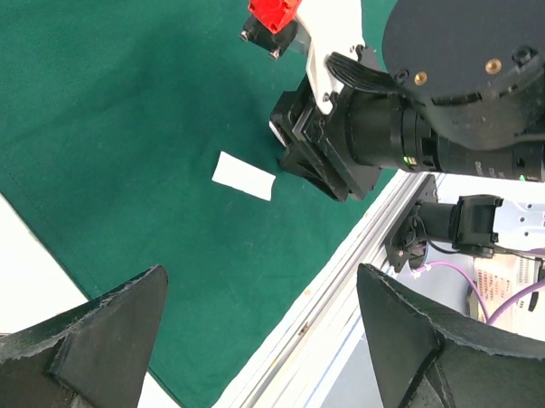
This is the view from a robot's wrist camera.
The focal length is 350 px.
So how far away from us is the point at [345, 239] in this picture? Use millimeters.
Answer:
432 millimeters
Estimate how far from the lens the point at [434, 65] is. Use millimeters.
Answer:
123 millimeters
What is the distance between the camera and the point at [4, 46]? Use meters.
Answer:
0.177 meters
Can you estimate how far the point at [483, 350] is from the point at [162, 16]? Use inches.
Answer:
10.1 inches
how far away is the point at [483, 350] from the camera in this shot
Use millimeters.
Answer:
59 millimeters
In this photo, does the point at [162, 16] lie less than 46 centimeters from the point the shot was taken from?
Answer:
yes
